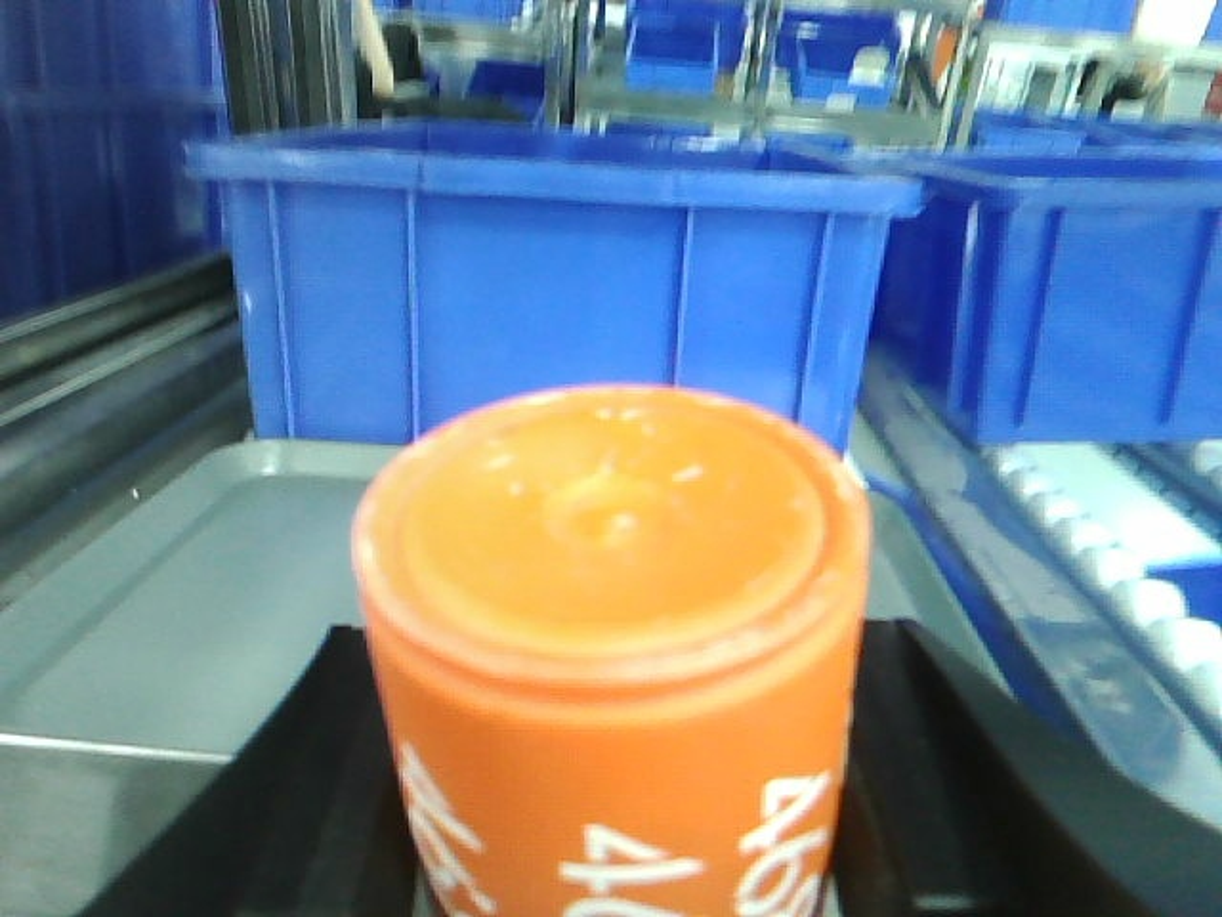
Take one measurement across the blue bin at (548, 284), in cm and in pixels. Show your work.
Actual span ~ 32.5 cm
Edge pixels: (240, 282), (876, 287)
Span in the image = sqrt((876 - 240)**2 + (287 - 282)**2) = 636 px
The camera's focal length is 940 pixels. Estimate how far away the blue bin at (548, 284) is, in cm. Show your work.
Distance = focal length * actual span / span in the image = 940 * 32.5 / 636 = 48.0 cm
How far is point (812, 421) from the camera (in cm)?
50.2
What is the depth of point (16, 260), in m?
0.71
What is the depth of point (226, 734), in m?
0.32
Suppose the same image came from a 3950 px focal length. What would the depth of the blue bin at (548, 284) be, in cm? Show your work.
Distance = focal length * actual span / span in the image = 3950 * 32.5 / 636 = 201.8 cm
